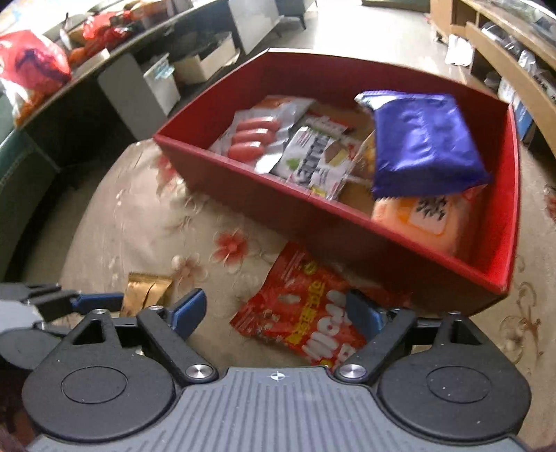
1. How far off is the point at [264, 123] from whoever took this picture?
approximately 22.2 cm
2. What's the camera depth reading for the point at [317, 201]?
approximately 12.8 cm
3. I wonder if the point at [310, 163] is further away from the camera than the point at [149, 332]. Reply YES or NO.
YES
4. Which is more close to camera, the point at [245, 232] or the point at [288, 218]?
the point at [288, 218]
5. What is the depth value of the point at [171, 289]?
approximately 20.2 cm
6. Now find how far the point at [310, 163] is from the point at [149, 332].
approximately 16.8 cm
